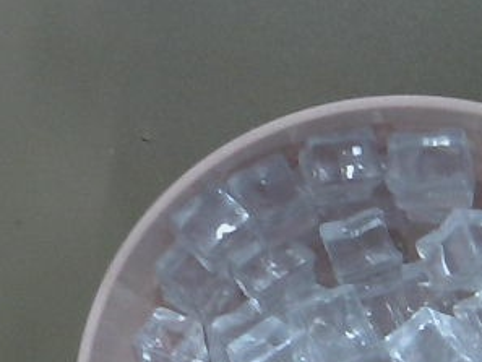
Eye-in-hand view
> Tell me how wide the ice cube at pixel [430, 176] is.
2.6 cm
